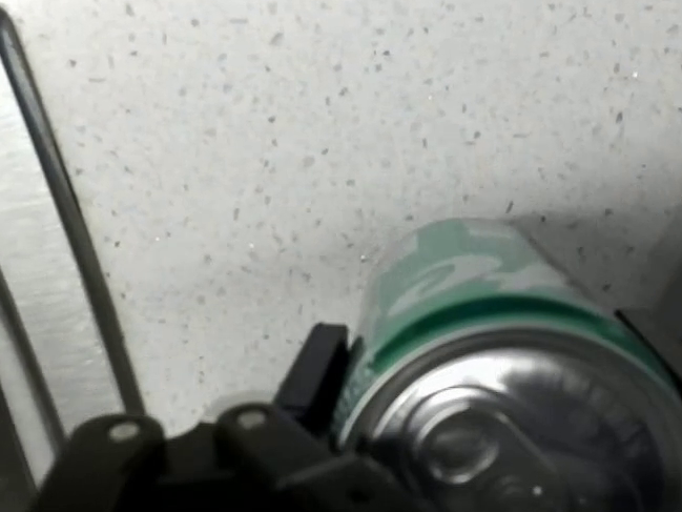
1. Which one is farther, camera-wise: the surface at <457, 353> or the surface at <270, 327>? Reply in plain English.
the surface at <270, 327>
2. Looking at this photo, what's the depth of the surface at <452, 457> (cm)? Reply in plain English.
11.8 cm from the camera.
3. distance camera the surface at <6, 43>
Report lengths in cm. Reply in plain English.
Roughly 22.8 cm from the viewpoint.
